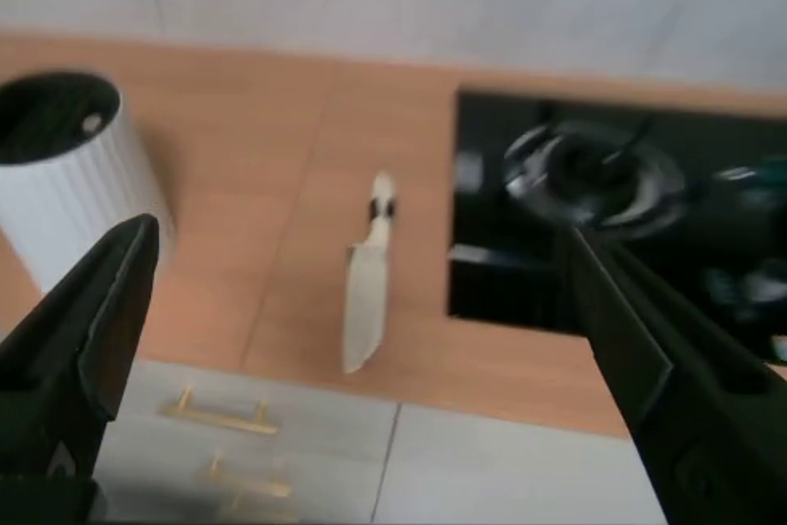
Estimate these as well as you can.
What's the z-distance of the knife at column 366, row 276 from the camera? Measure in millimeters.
538 millimeters
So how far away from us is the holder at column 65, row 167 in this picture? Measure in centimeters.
40.1 centimeters
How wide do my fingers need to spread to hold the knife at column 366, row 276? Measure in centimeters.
4.1 centimeters
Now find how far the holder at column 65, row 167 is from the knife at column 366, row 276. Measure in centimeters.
29.4 centimeters
